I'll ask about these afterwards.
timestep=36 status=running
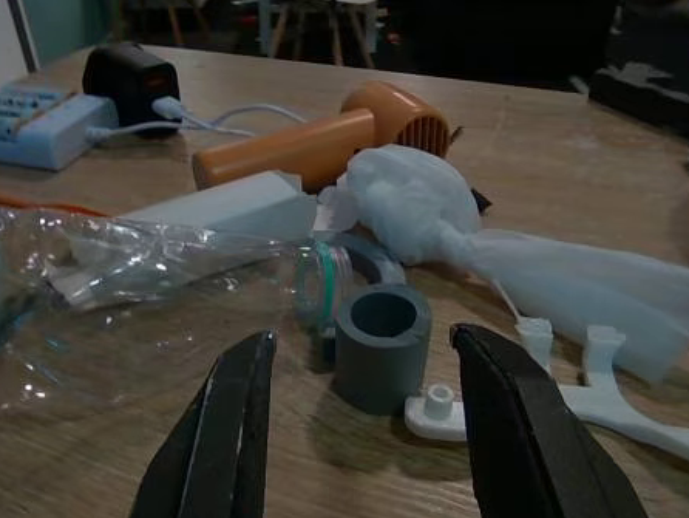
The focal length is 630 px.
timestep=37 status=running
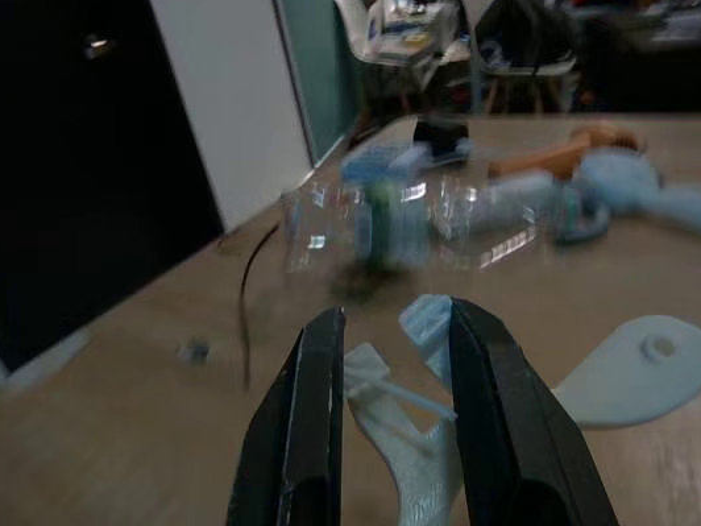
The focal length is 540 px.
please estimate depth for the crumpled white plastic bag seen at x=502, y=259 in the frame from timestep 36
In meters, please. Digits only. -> 0.232
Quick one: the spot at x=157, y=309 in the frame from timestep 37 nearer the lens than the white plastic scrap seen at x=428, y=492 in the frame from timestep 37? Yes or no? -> No.
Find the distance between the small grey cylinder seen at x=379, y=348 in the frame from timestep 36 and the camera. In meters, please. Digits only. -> 0.176
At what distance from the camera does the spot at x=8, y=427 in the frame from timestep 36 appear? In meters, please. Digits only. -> 0.181
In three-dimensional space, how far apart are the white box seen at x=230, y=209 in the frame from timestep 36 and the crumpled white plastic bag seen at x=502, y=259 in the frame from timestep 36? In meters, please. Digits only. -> 0.103
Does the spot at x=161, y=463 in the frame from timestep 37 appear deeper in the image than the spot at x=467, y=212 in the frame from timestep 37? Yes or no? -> No.
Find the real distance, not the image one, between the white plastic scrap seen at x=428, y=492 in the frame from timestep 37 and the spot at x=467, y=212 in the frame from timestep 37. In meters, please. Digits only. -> 0.270
